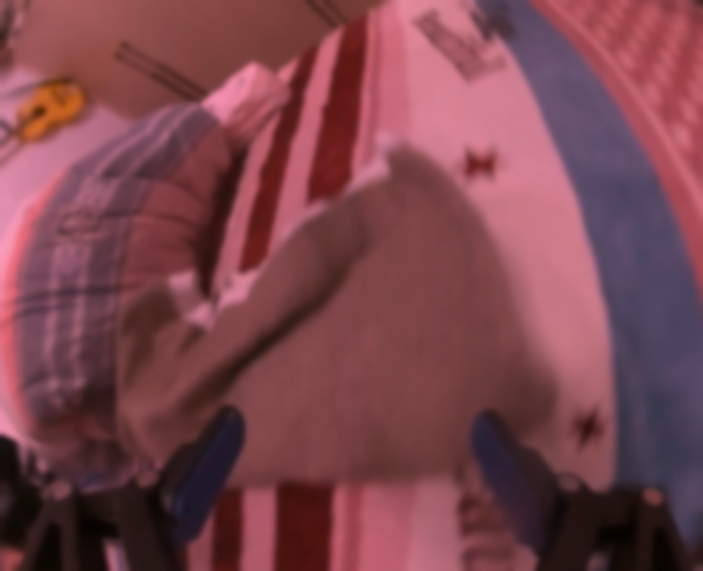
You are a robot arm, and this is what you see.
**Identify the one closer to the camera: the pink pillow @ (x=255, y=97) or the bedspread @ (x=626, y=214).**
The pink pillow @ (x=255, y=97) and the bedspread @ (x=626, y=214) differ in depth, and the closer of them is the bedspread.

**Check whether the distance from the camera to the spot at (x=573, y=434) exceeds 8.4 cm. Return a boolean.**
True

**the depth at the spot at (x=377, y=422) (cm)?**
The spot at (x=377, y=422) is at a depth of 20.9 cm.

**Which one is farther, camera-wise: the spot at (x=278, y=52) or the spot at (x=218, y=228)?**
Out of the spot at (x=278, y=52) and the spot at (x=218, y=228), the one further from the camera is the spot at (x=278, y=52).

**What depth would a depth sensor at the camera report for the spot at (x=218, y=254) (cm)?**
The camera sees the spot at (x=218, y=254) at a depth of 50.3 cm.

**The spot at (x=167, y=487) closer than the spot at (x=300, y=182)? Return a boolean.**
True

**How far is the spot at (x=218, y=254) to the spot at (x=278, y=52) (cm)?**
Taking depth into account, the spot at (x=218, y=254) and the spot at (x=278, y=52) are 126.8 cm apart.

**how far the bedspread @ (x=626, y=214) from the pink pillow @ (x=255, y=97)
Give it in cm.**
A string stretched from the bedspread @ (x=626, y=214) to the pink pillow @ (x=255, y=97) would measure 61.4 cm.

